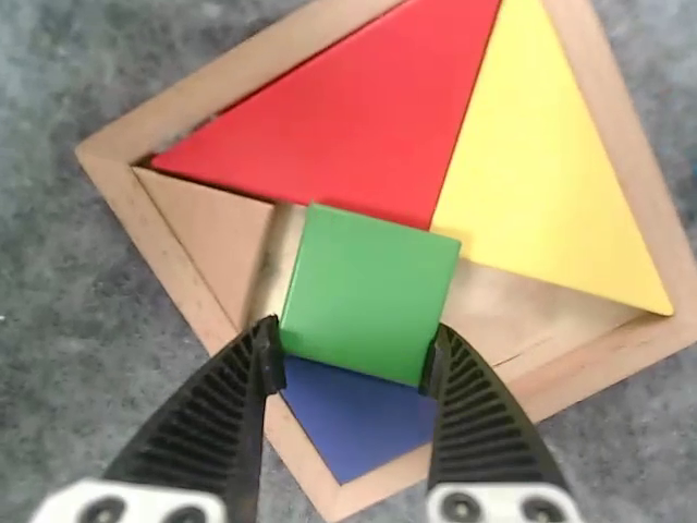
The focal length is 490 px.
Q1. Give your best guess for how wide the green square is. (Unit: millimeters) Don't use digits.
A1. Thirty-seven millimetres.

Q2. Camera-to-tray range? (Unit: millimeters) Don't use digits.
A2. One hundred nineteen millimetres.

